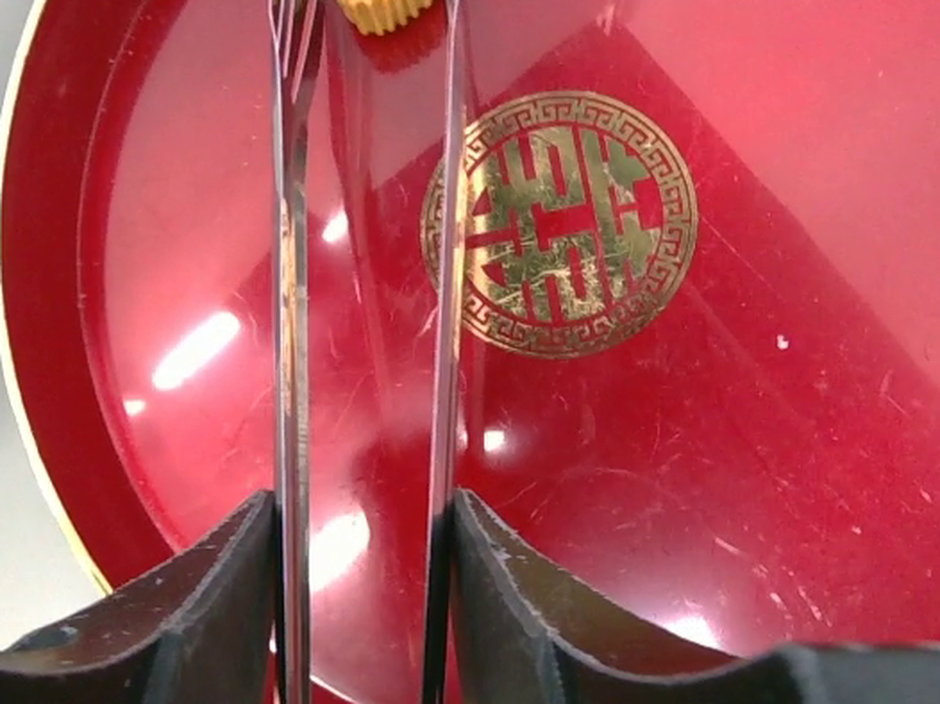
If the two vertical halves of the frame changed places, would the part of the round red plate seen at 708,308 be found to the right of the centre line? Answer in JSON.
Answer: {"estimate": "no"}
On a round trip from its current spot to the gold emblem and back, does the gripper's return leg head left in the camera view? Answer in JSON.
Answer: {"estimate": "yes"}
